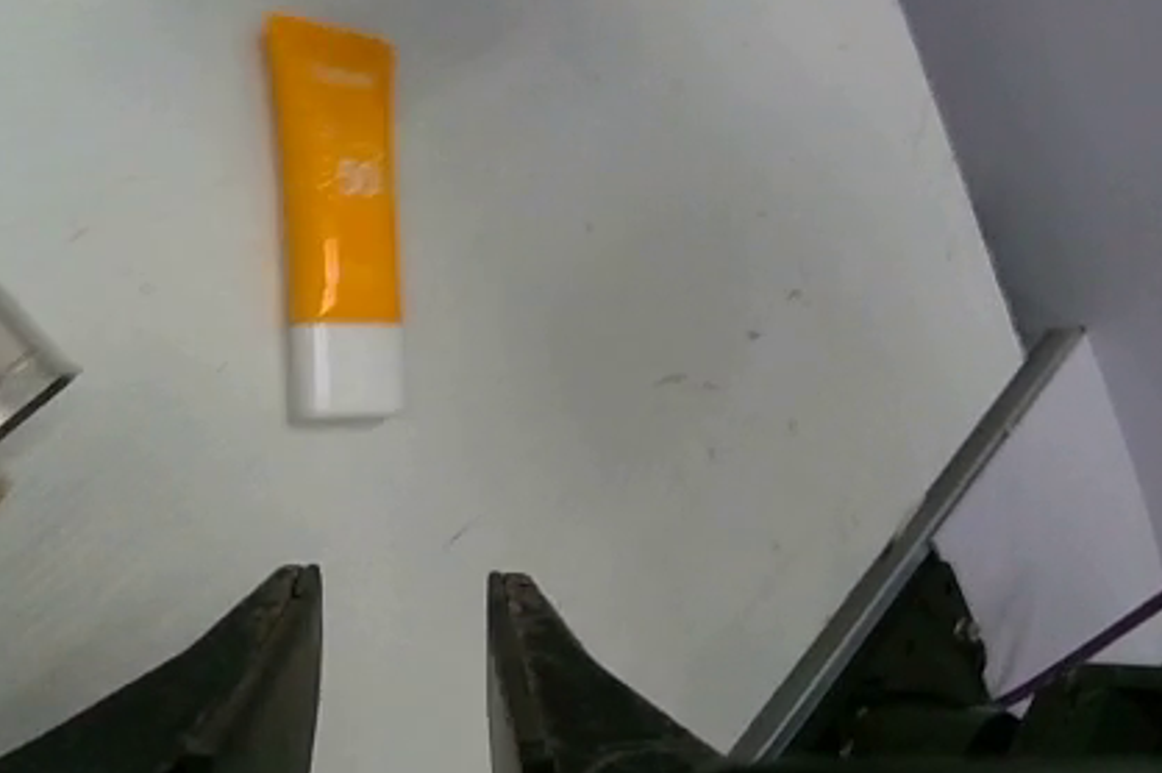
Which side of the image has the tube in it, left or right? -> left
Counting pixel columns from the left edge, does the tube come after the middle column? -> no
